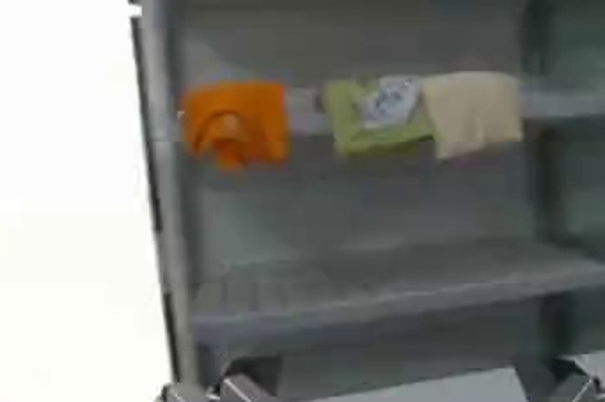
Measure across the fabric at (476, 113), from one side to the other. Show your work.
Physical size ≈ 15.0 cm
Opposite edges: (466, 73), (485, 147)
Size in the image = √((485 − 466)² + (147 − 73)²) = 76 px
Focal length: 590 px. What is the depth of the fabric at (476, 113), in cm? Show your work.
Depth = focal length × physical size ÷ size in the image = 590 × 15.0 ÷ 76 = 116.4 cm
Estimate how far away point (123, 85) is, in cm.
153.6
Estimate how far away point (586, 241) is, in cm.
144.7
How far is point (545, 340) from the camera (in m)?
1.610
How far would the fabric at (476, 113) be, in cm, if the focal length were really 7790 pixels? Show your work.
Depth = focal length × physical size ÷ size in the image = 7790 × 15.0 ÷ 76 = 1537.5 cm
